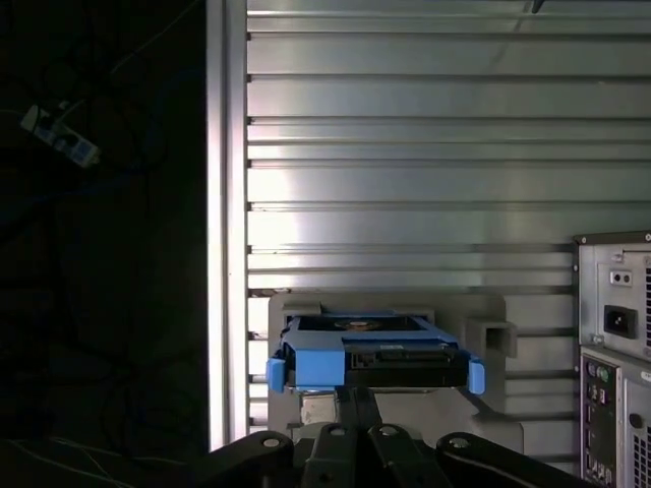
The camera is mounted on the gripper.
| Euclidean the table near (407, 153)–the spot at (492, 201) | 9.2 cm. |
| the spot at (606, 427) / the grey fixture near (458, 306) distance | 15.2 cm. |
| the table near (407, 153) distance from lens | 37.5 cm. |
